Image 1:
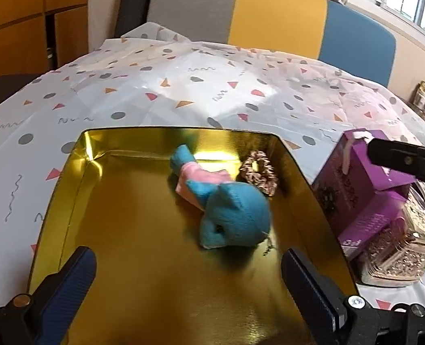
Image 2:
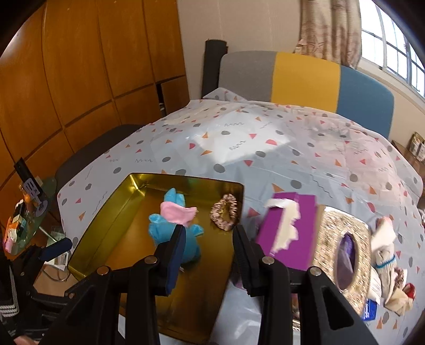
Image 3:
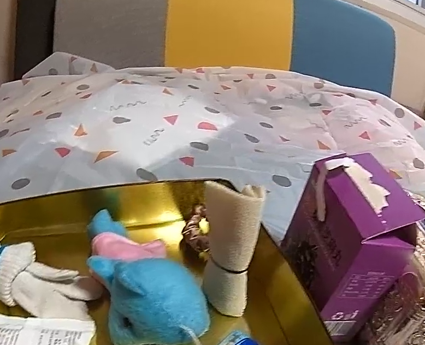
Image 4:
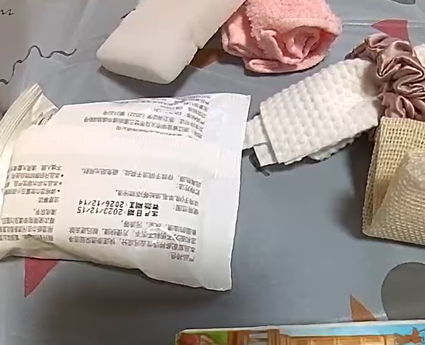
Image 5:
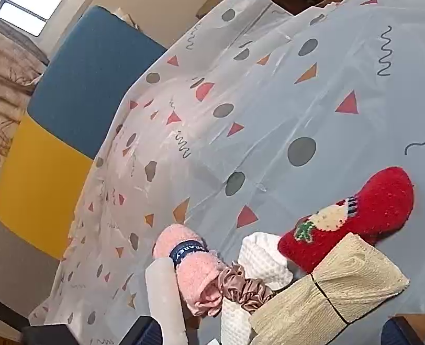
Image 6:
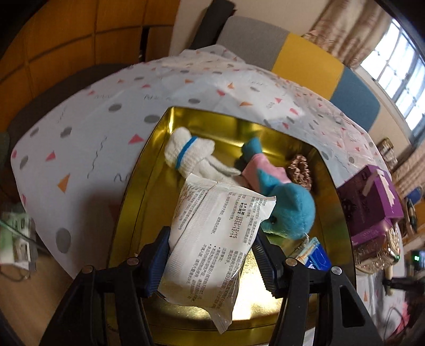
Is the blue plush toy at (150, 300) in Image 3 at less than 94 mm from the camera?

no

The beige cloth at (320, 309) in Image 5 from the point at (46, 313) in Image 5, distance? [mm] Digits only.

1183

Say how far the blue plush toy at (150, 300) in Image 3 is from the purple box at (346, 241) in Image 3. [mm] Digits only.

142

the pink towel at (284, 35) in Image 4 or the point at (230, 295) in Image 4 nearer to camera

point at (230, 295) in Image 4

